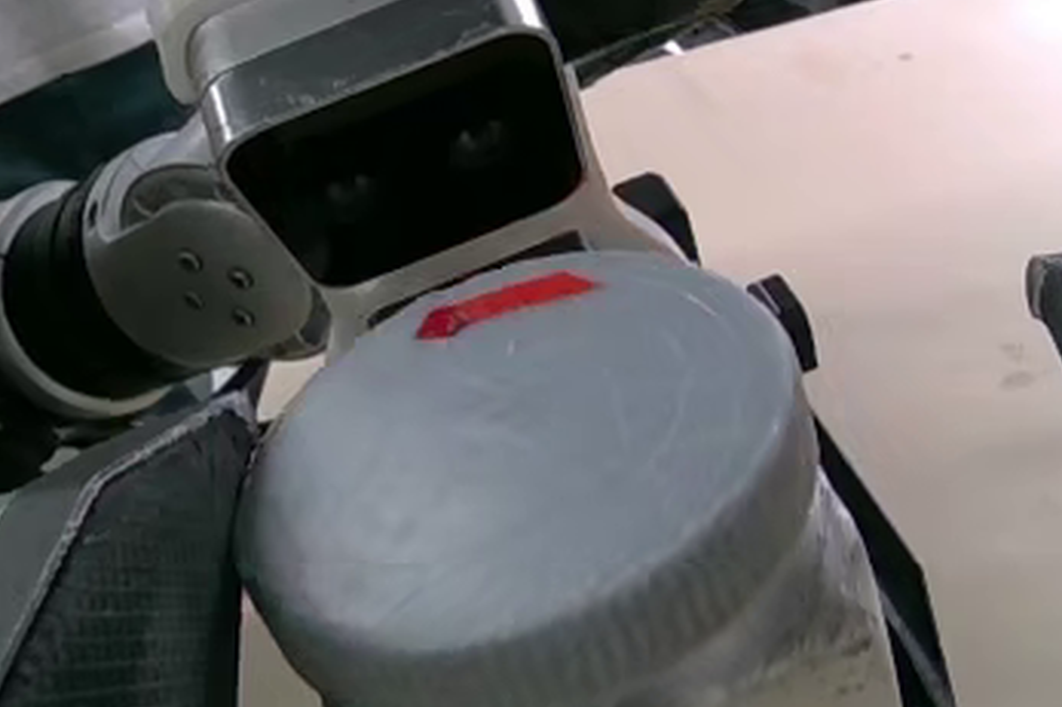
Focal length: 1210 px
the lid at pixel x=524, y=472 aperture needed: 4 cm
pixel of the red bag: No red bag in view
